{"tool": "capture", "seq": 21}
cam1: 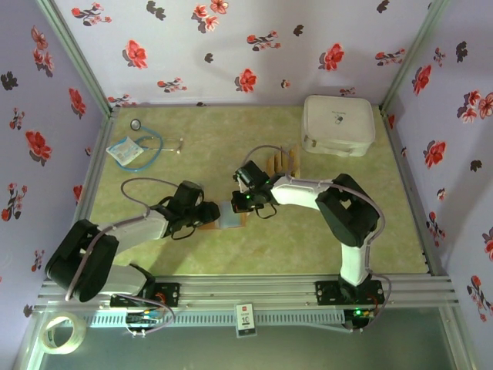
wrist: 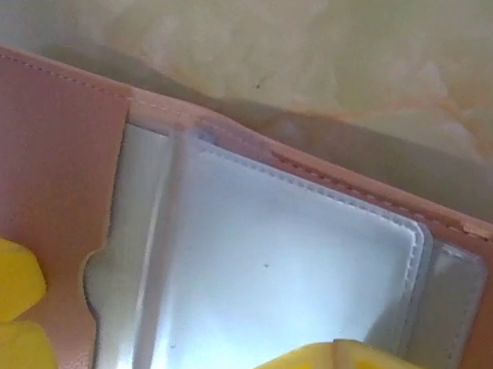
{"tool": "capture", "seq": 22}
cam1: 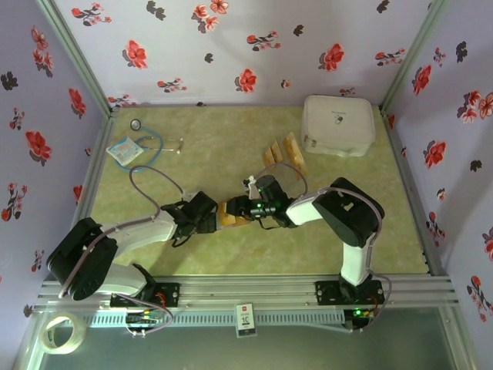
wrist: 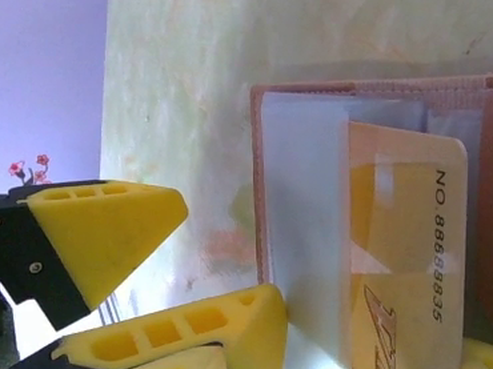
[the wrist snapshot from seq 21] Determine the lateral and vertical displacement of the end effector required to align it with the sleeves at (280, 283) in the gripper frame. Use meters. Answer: left 0.011 m; up 0.006 m
